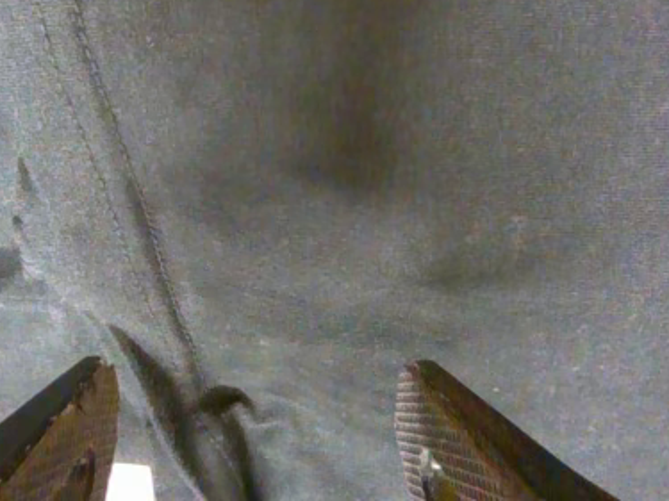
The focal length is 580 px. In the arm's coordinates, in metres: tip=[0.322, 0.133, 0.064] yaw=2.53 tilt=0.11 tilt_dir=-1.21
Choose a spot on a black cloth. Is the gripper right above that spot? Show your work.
Black cloth: at (270, 145)
Going straight down, the gripper lands at: (278, 224)
Error right in the picture ≈ -0.002 m
Error up in the picture ≈ 0.022 m
Picture right, in the arm's axes = (cos(yaw), sin(yaw)) = (cos(2.53), sin(2.53)) = (-0.819, 0.574)
Picture up, in the arm's axes = (-sin(yaw), cos(yaw)) = (-0.574, -0.819)
Move = error right · picture right + error up · picture up = -0.002 · (-0.819, 0.574) + 0.022 · (-0.574, -0.819) = (-0.011, -0.019) m
Goal = tip + move = (0.322, 0.133) + (-0.011, -0.019) = (0.311, 0.114) m
Distance to move = √((-0.011)² + (-0.019)²) = 0.022 m
Lined up (within 0.02 m)? 0.022 ≥ 0.02, so no
